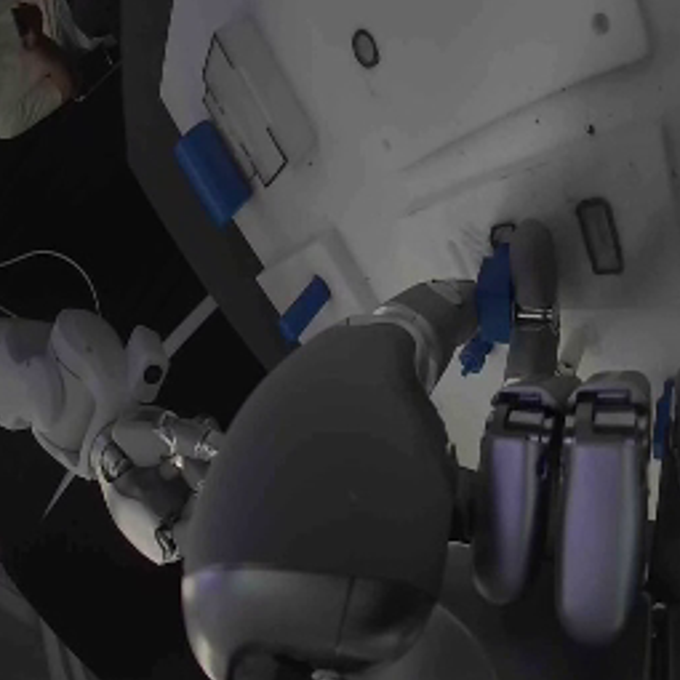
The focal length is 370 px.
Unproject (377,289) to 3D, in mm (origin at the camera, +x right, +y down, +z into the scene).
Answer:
(24, -26, 239)

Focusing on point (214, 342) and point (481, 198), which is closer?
point (481, 198)

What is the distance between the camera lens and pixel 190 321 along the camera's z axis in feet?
5.539

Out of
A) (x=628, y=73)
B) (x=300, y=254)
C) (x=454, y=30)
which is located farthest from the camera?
(x=300, y=254)

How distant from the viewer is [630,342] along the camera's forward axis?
115 millimetres

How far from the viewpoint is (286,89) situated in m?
0.178

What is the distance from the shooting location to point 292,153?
0.182 metres

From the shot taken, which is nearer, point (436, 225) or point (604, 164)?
point (604, 164)

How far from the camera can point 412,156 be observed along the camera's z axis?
137 millimetres

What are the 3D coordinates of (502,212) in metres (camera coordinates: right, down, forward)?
(0.057, -0.038, 0.120)

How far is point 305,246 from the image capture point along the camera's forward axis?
0.249 meters

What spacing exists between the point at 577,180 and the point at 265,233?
0.869ft

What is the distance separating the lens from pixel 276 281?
1.072ft

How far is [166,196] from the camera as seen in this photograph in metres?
0.550

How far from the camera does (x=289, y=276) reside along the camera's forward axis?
0.976ft

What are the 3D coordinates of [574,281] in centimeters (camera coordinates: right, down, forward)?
(8.4, -1.8, 11.2)

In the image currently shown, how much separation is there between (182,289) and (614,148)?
1849 millimetres

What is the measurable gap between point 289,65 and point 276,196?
97mm

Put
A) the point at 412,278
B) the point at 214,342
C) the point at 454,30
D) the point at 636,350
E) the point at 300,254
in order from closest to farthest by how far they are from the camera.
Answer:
the point at 454,30, the point at 636,350, the point at 412,278, the point at 300,254, the point at 214,342

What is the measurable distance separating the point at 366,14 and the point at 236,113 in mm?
110

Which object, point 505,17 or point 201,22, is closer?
point 505,17

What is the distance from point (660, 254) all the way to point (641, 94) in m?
0.041

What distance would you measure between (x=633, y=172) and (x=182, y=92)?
12.61 inches
